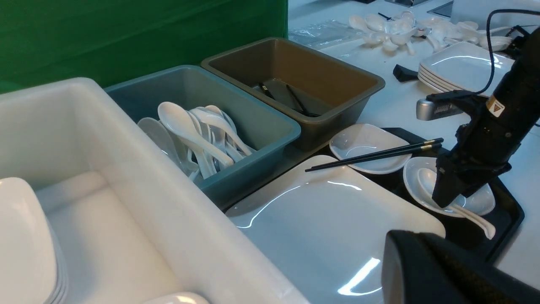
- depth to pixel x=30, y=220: 46.3 cm.
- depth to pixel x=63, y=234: 50.0 cm.
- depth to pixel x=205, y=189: 46.8 cm.
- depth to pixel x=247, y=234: 51.3 cm.
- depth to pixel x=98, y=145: 54.4 cm.
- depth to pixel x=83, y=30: 57.9 cm.
